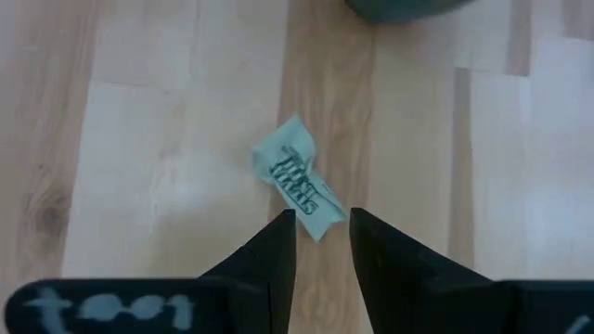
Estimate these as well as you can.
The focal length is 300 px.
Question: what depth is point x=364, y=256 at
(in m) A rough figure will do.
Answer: 0.09 m

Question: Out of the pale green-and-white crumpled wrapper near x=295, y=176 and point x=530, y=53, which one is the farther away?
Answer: point x=530, y=53

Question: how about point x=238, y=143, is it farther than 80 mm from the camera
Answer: yes

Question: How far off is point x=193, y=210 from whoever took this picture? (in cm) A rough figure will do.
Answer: 13 cm

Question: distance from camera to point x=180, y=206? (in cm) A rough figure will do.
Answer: 13 cm

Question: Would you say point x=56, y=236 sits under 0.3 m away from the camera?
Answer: yes

